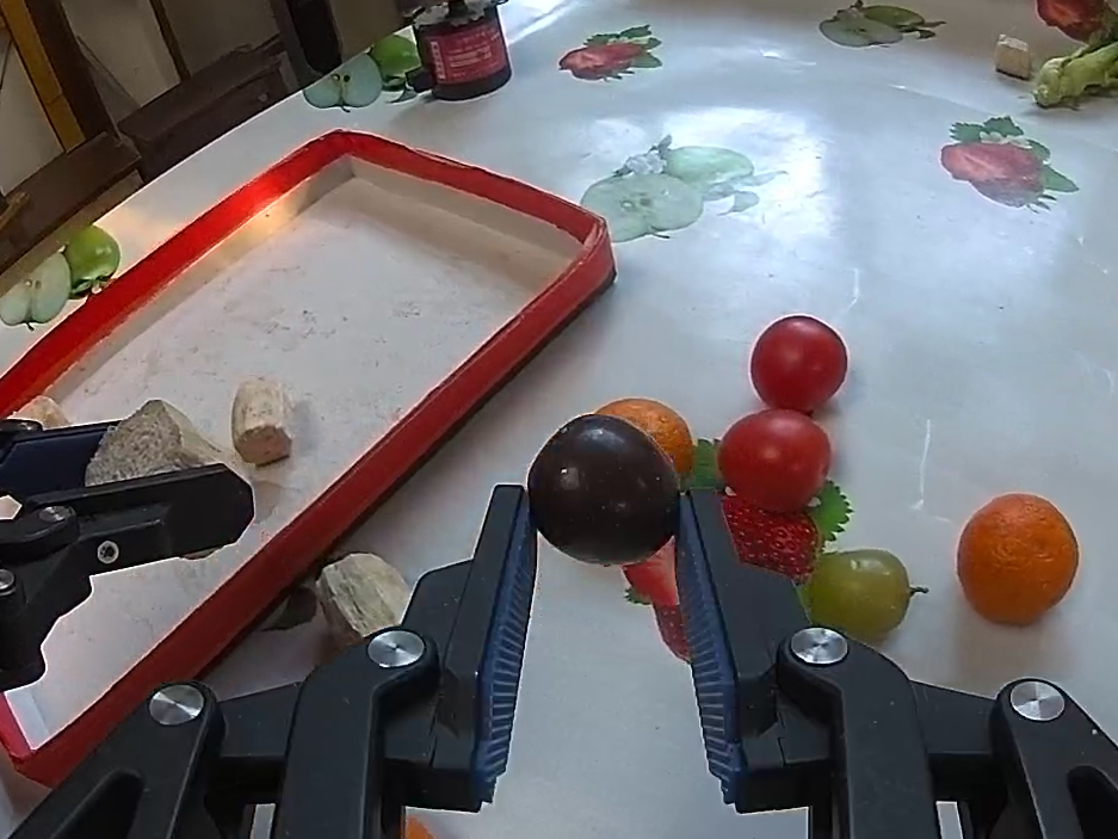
Input: Working left-to-right across the frame, which of the green grape near (860,591) and the green vegetable near (1116,57) gets handled last, the green grape near (860,591) or the green vegetable near (1116,57)?
Output: the green vegetable
Input: Relative to the dark plum near (605,488), does the green vegetable near (1116,57) belong to the background or the foreground of the shot?
Output: the background
Input: If the wrist camera rolled 180 degrees about its lens axis, on which side of the green vegetable near (1116,57) would the dark plum near (605,488) appear, left or right?
Output: right
Input: Does `assert z(the green grape near (860,591)) >= z(the dark plum near (605,488))` pass, with z the distance along the camera's optical axis?
Output: yes
Input: If the green grape near (860,591) were nudged slightly to the left from the camera's view, would the green grape near (860,591) and the dark plum near (605,488) end up further apart or closer together?
Output: closer together
